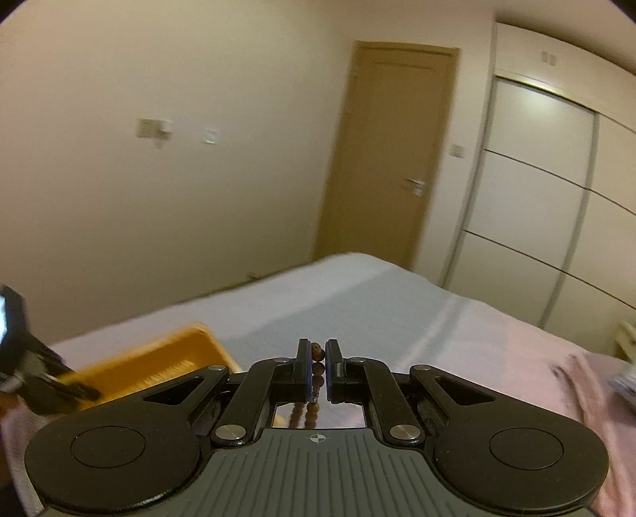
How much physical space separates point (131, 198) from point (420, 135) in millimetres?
2019

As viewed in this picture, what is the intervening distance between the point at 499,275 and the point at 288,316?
181.6cm

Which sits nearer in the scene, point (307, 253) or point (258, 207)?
point (258, 207)

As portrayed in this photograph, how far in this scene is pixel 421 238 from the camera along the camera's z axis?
218.5 centimetres

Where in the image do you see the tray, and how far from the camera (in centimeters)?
(159, 366), 40.4 centimeters

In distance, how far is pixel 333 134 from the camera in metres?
2.334

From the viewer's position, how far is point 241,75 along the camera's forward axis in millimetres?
1414

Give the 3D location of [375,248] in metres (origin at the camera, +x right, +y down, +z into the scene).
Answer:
(0.480, -0.240, 2.410)

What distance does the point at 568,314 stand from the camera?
1.625 meters

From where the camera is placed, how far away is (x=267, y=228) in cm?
214.6

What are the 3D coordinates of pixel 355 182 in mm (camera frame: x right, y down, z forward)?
(329, -793, 2387)

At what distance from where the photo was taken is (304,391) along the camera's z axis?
0.091m

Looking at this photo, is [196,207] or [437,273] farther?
[437,273]

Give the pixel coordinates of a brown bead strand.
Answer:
[317,350]

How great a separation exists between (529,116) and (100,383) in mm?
2668

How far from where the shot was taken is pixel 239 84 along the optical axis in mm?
1434

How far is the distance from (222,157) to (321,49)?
1209 mm

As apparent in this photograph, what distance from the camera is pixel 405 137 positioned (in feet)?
6.846

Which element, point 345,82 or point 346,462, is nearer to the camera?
point 346,462
